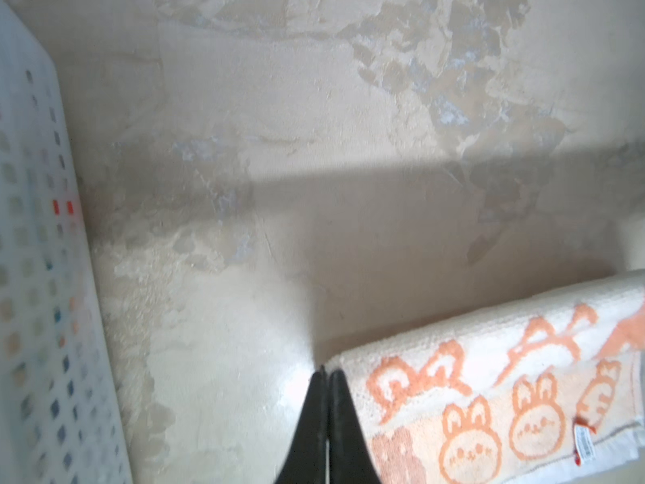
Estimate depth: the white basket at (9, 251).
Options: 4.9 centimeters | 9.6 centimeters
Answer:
9.6 centimeters
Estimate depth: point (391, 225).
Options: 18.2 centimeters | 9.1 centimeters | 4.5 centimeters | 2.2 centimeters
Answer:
18.2 centimeters
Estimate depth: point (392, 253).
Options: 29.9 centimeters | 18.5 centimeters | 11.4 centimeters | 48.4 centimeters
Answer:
18.5 centimeters
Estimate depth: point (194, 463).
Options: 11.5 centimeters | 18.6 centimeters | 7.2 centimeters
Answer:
18.6 centimeters
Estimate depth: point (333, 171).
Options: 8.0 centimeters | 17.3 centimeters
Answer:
17.3 centimeters
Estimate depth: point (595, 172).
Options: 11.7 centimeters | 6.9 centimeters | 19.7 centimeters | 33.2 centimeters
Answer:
19.7 centimeters
